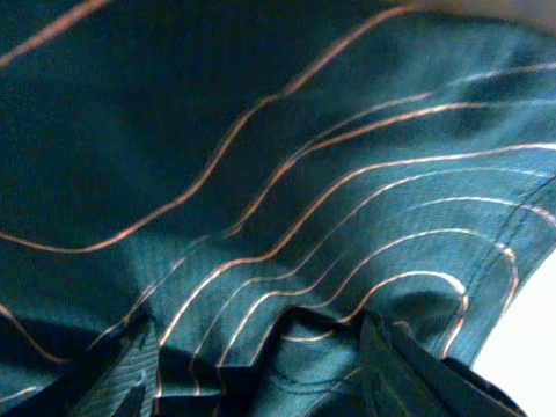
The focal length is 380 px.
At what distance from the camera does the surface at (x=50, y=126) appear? Around 2.3 inches.
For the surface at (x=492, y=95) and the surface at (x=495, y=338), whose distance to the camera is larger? The surface at (x=495, y=338).
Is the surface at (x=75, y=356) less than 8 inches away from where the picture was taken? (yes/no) Yes.
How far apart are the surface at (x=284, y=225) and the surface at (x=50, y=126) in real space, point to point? Around 1.8 inches.
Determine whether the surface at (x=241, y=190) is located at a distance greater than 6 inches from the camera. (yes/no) No.
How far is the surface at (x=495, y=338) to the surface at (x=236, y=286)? Around 3.4 inches.
